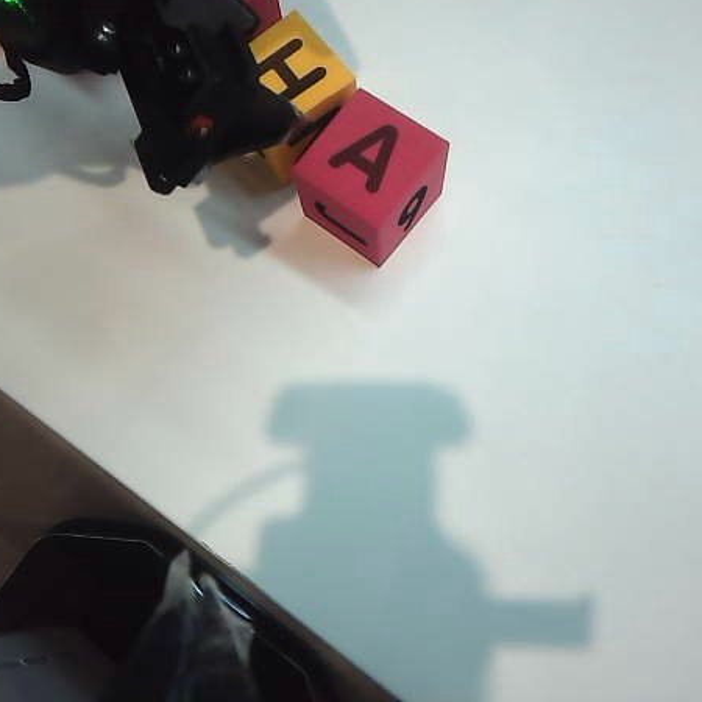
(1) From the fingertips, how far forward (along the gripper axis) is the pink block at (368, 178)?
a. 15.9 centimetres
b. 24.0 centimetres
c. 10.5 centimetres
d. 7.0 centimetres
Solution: b. 24.0 centimetres
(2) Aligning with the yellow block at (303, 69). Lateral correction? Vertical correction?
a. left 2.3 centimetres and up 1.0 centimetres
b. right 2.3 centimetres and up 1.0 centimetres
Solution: b. right 2.3 centimetres and up 1.0 centimetres
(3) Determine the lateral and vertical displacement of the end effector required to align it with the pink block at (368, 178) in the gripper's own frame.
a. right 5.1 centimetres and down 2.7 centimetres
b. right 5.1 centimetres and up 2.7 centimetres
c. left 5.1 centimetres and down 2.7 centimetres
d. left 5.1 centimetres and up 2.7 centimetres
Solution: a. right 5.1 centimetres and down 2.7 centimetres
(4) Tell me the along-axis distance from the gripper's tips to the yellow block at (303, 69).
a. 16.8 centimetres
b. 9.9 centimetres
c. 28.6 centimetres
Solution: c. 28.6 centimetres
